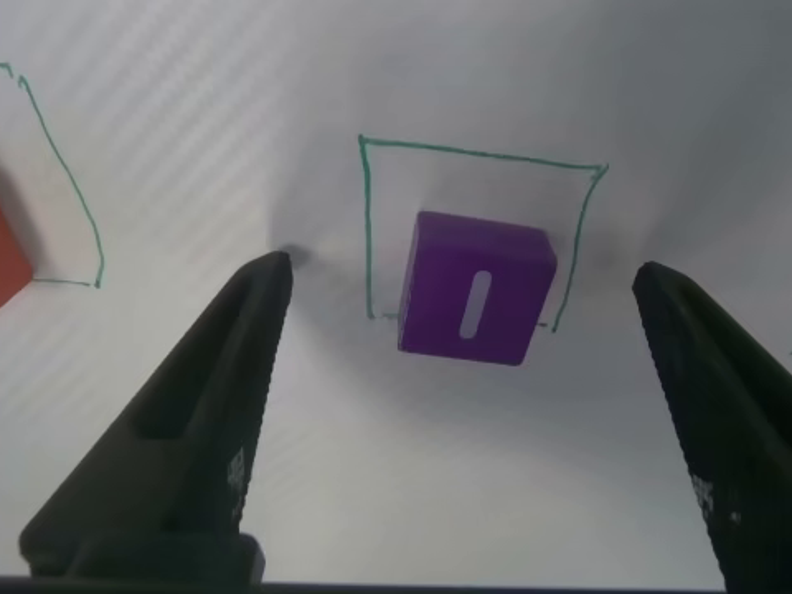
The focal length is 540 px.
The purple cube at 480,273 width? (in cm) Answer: 3.0 centimetres
